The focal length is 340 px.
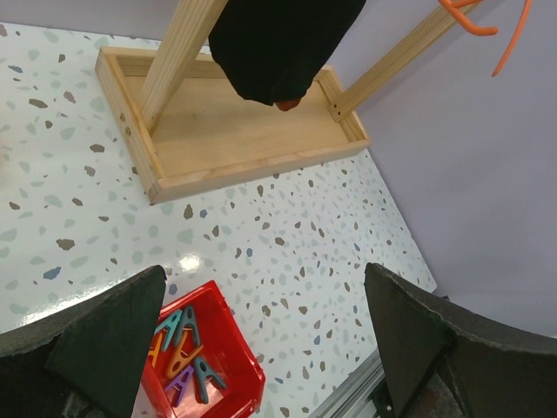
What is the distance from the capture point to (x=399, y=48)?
0.723 metres

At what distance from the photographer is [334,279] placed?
26.44 inches

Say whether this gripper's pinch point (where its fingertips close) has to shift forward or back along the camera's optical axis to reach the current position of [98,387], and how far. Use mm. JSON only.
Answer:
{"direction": "back", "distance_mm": 56}

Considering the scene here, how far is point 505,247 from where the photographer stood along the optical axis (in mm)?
760

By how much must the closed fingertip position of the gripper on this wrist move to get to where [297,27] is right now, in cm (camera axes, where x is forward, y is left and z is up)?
(22.0, -2.3, 22.6)

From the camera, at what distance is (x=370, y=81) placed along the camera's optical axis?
2.582ft

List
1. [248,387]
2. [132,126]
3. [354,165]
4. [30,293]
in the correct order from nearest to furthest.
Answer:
[30,293]
[248,387]
[132,126]
[354,165]

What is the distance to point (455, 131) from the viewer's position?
77.7cm

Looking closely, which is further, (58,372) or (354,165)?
(354,165)

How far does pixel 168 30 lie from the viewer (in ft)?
1.297

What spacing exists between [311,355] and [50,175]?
0.474 meters

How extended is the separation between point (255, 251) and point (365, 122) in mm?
541

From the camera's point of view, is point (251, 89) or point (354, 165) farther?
point (354, 165)

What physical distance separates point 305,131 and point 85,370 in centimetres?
75.0

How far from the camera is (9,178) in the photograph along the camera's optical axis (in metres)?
0.409

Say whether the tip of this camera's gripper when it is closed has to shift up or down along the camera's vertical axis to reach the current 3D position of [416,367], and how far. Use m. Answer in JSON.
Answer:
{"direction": "down", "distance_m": 0.019}

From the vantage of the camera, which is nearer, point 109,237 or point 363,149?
point 109,237

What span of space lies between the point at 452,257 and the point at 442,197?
15.5cm

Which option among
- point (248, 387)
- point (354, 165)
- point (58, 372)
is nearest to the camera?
point (58, 372)

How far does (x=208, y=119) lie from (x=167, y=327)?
14.65 inches

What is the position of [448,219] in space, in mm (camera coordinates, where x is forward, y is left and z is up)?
(834, -407, -20)

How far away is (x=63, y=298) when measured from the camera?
0.396 metres

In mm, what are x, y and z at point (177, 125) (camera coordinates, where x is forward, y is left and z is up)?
(580, 183, 147)

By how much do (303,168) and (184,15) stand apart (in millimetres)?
420

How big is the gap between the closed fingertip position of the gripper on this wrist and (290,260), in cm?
48.0

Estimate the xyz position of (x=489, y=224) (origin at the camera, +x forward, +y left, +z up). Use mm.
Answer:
(771, -471, -28)

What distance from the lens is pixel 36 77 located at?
1.555 ft
